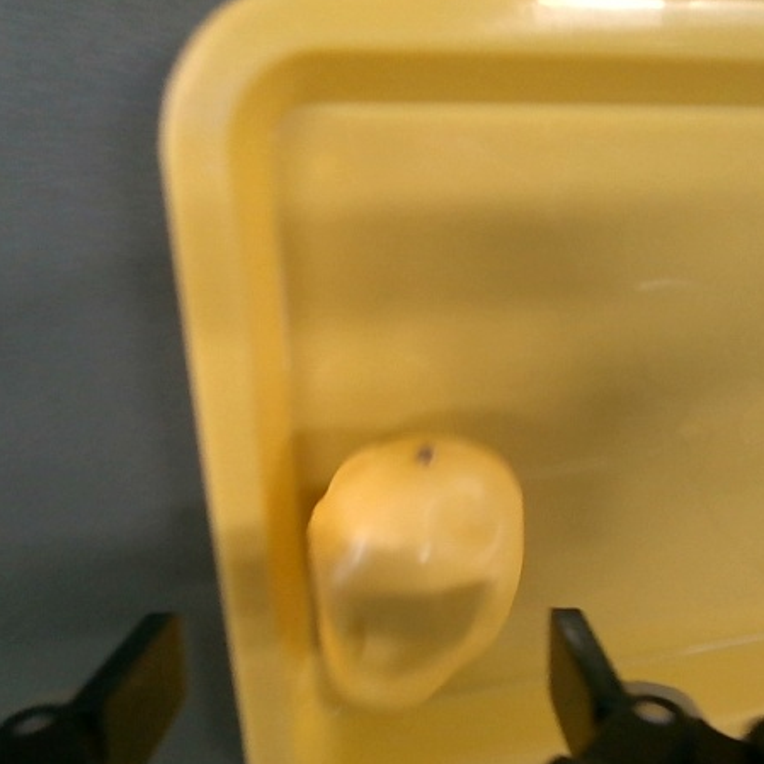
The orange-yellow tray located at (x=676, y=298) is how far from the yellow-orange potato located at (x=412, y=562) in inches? 4.8 inches
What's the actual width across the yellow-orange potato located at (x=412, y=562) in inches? 2.6 inches
